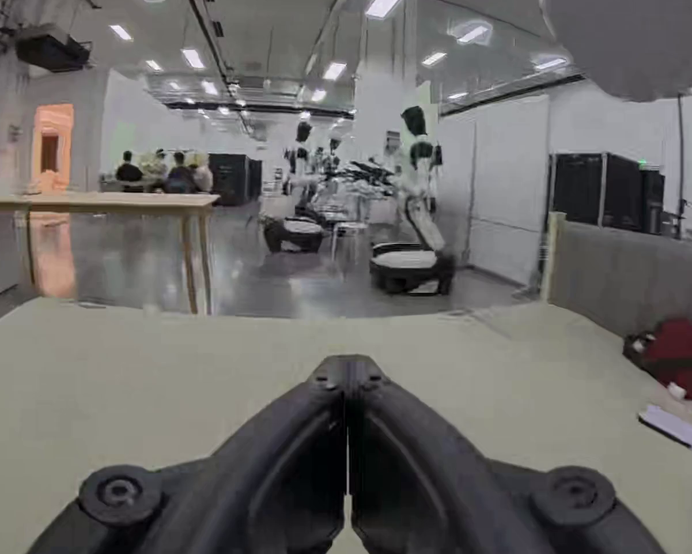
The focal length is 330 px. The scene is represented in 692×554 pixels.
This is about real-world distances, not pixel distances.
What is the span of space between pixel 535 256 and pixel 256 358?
8.574ft

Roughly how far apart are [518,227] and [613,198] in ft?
6.133

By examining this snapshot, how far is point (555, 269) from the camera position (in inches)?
45.65

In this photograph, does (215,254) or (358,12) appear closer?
(215,254)

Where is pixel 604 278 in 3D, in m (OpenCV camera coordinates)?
(0.887, 0.047, 0.907)

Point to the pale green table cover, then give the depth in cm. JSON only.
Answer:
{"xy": [150, 371], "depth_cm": 65.9}

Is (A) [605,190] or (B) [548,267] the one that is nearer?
(B) [548,267]

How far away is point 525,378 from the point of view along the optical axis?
2.349 ft

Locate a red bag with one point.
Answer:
(679, 351)

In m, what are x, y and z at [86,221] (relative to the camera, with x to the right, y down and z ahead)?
(-4.940, -0.811, 4.911)

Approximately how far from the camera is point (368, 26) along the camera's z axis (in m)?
4.921

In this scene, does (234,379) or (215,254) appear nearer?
(234,379)

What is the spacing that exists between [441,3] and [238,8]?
478.2cm

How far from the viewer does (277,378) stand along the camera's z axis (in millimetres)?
724

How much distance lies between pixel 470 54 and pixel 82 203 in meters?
9.309

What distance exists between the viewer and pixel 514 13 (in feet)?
16.315

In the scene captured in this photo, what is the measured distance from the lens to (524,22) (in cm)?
522.8

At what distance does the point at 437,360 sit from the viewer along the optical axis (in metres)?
0.834

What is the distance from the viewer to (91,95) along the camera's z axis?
453.1 centimetres
